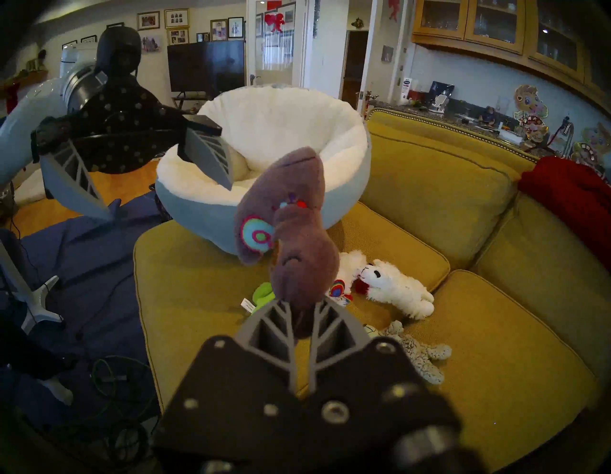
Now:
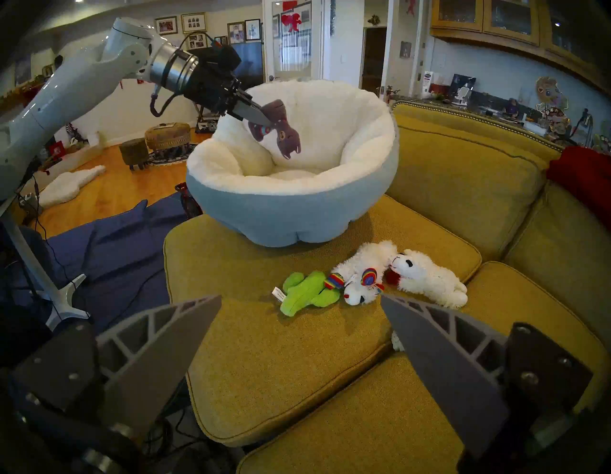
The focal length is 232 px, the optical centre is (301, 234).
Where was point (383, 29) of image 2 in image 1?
[366, 33]
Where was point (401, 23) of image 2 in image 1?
[383, 28]
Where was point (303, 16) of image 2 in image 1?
[286, 16]
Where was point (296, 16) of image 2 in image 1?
[280, 16]
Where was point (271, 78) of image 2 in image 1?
[252, 78]
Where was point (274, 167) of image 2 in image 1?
[249, 172]
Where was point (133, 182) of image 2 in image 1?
[106, 179]
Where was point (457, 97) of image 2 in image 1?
[435, 104]
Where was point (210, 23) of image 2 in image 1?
[193, 19]
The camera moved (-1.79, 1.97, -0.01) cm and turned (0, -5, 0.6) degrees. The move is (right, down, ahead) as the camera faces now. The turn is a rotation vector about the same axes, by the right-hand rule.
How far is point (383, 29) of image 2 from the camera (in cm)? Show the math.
Match in image 1: (366, 33)
Lens distortion: too large to triangulate
Depth by eye ≈ 413.2 cm
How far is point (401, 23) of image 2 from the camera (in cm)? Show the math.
Match in image 1: (383, 28)
Lens distortion: too large to triangulate
Depth by eye ≈ 138.2 cm
